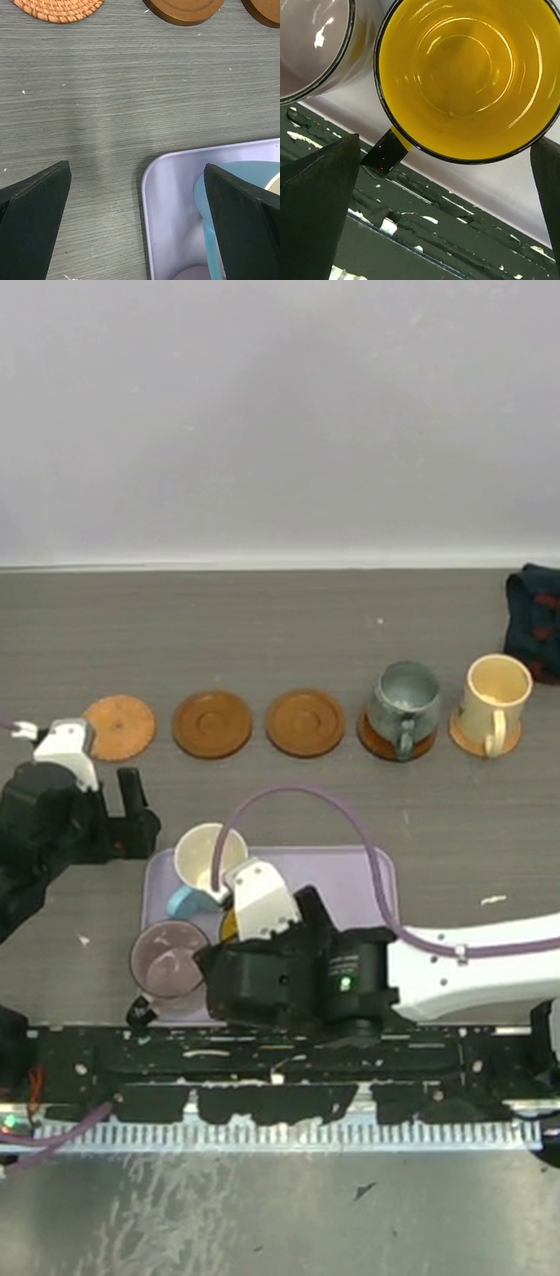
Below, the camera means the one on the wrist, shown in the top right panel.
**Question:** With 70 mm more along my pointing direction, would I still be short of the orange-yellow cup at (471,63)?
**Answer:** no

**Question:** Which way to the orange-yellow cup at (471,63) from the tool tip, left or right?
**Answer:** Right.

